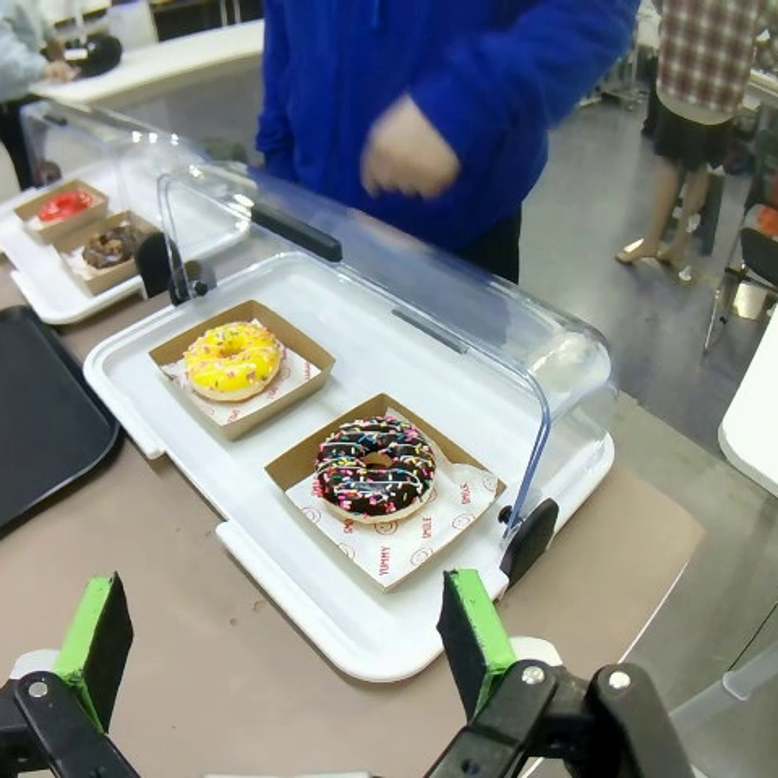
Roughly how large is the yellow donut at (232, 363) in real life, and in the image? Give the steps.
Physical size ~ 9.1 cm
Opposite edges: (185, 362), (279, 362)
Apparent size = 279 - 185 = 94 px
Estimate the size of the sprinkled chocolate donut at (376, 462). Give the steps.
Physical size ~ 9.0 cm
Opposite edges: (317, 477), (433, 462)
Apparent size = sqrt((433 - 317)**2 + (477 - 462)**2) = 117 px
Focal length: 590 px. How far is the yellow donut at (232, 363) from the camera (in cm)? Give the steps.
Distance from the camera = focal length * physical size / apparent size = 590 * 9.1 / 94 = 57.1 cm
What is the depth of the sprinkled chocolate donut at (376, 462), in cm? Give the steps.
Distance from the camera = focal length * physical size / apparent size = 590 * 9.0 / 117 = 45.4 cm
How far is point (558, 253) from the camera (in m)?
2.445
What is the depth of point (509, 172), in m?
0.670
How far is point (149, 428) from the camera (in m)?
0.503
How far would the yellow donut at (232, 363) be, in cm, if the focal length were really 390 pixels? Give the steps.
Distance from the camera = focal length * physical size / apparent size = 390 * 9.1 / 94 = 37.8 cm
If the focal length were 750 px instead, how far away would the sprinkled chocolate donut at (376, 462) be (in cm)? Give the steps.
Distance from the camera = focal length * physical size / apparent size = 750 * 9.0 / 117 = 57.7 cm
